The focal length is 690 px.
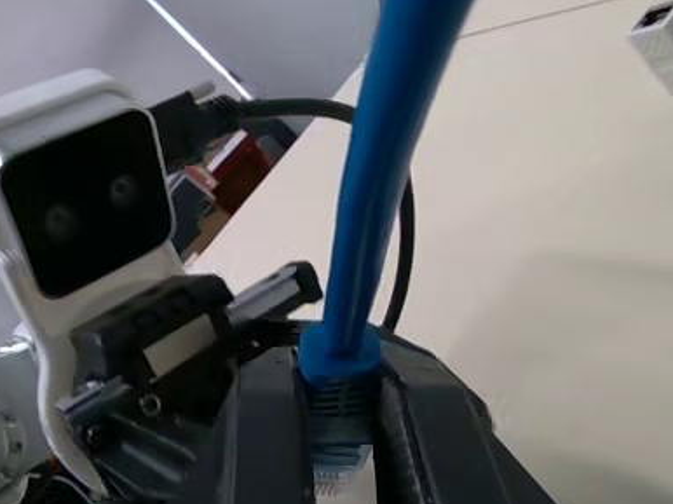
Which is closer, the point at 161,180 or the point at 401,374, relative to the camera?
the point at 401,374

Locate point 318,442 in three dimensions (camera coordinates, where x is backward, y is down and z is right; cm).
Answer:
(-9.0, 2.5, -0.2)

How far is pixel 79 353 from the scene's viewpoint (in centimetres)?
17.2

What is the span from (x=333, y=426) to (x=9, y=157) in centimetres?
10.2

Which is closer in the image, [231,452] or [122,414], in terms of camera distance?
[231,452]

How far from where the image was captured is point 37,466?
24.3 cm

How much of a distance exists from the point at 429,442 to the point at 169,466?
87 millimetres

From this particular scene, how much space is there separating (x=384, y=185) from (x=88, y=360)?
0.124m

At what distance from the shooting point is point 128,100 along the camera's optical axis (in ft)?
0.545

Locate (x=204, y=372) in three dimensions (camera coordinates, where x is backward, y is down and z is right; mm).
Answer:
(-163, 29, -32)

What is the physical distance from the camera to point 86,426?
0.155m

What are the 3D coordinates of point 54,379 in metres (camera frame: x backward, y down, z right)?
(-0.173, 0.034, -0.074)

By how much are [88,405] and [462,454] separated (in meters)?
0.114

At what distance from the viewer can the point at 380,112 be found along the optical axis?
0.062 m

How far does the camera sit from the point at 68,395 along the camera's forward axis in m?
0.173

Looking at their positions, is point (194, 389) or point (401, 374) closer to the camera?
point (401, 374)

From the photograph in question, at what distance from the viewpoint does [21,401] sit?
232 mm

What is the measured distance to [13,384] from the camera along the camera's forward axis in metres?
0.231

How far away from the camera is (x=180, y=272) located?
191mm

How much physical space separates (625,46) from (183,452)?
0.311 m

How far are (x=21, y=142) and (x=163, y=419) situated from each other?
0.231ft
